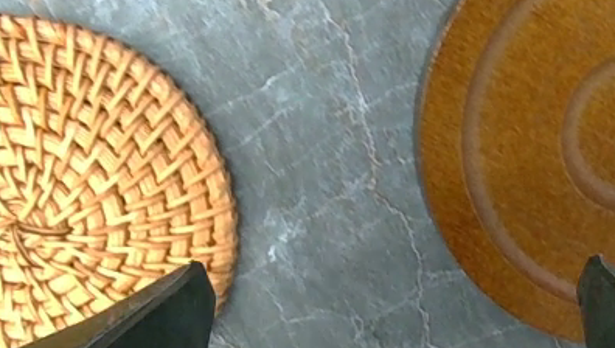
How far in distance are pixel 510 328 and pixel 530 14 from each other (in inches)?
3.19

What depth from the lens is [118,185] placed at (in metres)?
0.165

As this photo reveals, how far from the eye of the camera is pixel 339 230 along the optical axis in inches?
6.70

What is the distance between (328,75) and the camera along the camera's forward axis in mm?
165

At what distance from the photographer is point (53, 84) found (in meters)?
0.162

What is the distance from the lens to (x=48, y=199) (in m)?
0.166

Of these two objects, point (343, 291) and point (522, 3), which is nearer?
point (522, 3)

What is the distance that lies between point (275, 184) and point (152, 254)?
0.034 metres

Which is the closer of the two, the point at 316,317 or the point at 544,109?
the point at 544,109

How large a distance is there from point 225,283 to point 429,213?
0.173 ft

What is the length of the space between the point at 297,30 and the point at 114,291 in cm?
7.7

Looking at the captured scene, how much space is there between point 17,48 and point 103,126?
25 millimetres

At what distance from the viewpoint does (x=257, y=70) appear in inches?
6.51

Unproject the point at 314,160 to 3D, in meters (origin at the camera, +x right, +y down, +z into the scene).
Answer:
(0.002, -0.003, 0.168)

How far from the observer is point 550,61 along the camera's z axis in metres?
0.152

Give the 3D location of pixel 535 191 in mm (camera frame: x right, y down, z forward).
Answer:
(55, 4, 157)

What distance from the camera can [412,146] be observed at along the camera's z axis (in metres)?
0.166

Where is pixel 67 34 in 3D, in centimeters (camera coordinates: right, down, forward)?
(-5.3, -3.1, 16.0)

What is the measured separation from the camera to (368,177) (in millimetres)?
168

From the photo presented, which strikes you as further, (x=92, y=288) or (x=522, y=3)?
(x=92, y=288)

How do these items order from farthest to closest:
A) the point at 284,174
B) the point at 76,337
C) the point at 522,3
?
the point at 284,174
the point at 522,3
the point at 76,337

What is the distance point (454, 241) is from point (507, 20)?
0.173 ft

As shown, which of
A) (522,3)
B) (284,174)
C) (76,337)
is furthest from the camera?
(284,174)
